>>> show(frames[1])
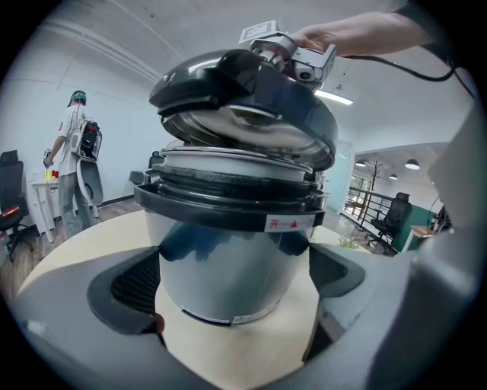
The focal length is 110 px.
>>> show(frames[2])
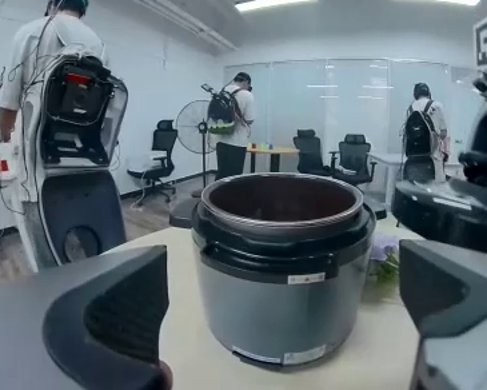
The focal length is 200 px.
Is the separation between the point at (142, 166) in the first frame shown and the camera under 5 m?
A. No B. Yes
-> B
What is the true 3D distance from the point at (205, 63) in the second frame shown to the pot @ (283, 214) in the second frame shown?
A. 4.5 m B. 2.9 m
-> A
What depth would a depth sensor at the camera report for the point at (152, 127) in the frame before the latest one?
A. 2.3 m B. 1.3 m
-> A
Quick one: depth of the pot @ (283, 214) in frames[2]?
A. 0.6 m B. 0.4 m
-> B
